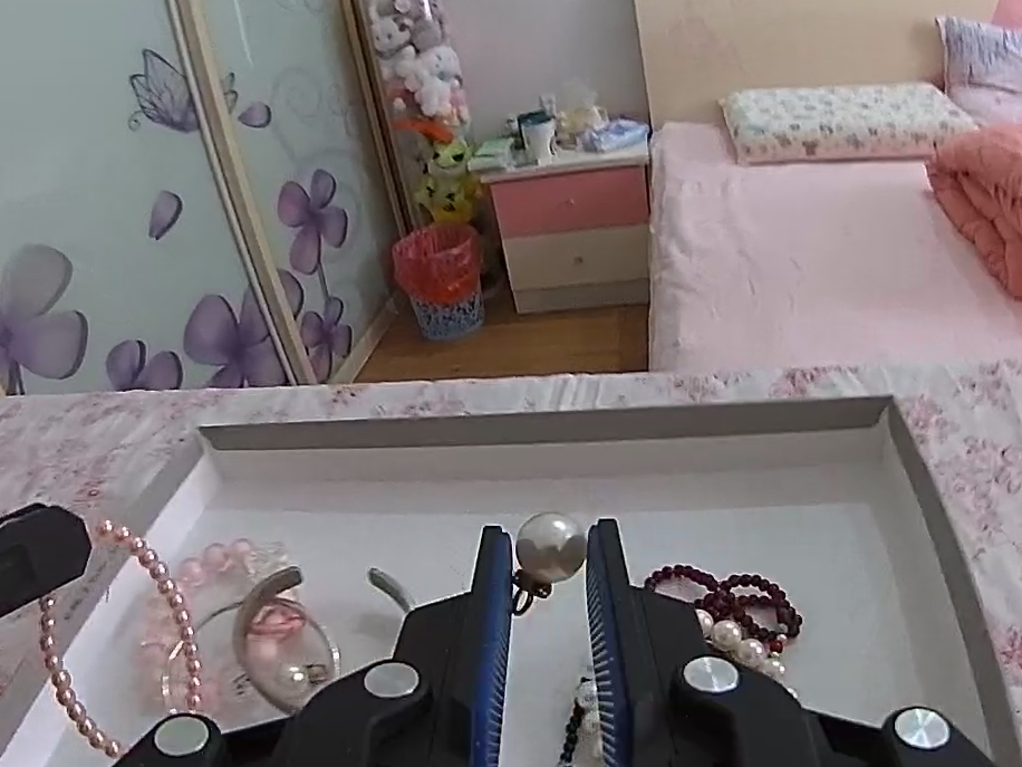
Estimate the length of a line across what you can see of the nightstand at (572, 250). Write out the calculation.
Actual span ≈ 45.5 cm
Edge pixels: (564, 152), (577, 307)
Span in the image = √((577 - 564)² + (307 - 152)²) = 156 px
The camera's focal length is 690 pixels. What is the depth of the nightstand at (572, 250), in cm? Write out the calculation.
Distance = focal length · actual span / span in the image = 690 · 45.5 / 156 = 201.2 cm
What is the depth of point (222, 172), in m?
1.382
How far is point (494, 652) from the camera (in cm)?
8.8
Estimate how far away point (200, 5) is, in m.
1.208
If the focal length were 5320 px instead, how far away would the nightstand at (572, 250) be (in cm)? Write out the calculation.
Distance = focal length · actual span / span in the image = 5320 · 45.5 / 156 = 1551.7 cm
